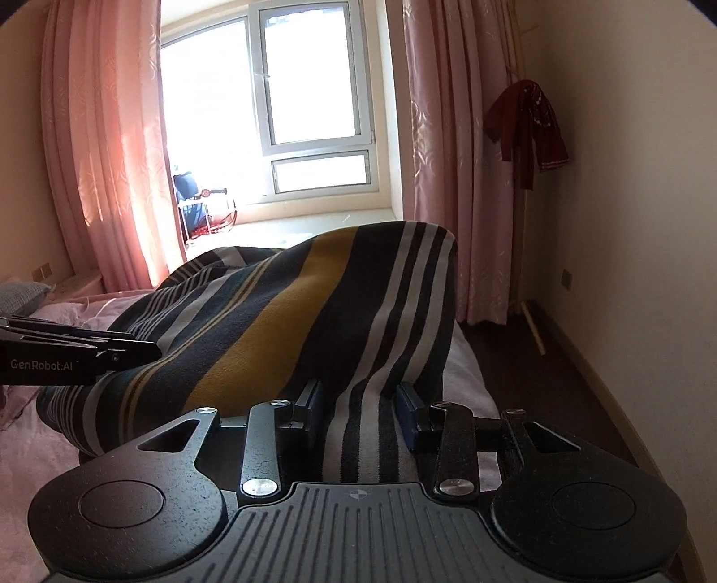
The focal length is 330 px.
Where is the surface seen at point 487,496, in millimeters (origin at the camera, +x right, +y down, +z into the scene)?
(25, 36, 55)

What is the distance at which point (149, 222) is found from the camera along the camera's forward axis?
4.606ft

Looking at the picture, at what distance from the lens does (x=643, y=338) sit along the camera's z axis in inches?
33.20

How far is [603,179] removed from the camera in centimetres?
94.3

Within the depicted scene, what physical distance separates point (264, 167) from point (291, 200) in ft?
0.937

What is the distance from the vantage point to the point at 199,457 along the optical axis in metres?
0.065

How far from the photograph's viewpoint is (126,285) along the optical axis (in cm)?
150.1

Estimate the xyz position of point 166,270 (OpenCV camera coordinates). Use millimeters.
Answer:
(-991, -210, 1515)

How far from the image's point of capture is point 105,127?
44.04 inches

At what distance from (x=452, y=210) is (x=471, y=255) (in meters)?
0.219

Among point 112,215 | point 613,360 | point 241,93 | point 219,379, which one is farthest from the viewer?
point 241,93

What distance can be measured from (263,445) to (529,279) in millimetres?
1761

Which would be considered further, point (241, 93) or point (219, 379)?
point (241, 93)

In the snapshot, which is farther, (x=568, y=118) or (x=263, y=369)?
(x=568, y=118)

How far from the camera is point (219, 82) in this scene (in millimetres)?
1642

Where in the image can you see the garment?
(314, 305)

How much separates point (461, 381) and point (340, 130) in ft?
6.221

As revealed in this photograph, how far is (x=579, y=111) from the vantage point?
0.957 meters
